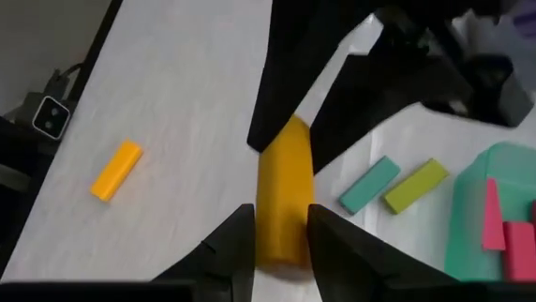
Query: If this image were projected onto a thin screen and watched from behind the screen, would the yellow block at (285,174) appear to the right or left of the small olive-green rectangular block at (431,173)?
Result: right
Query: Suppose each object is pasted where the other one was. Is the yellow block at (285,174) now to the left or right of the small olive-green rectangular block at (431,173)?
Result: right
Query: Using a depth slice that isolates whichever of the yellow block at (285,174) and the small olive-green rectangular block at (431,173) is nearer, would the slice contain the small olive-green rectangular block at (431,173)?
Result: no
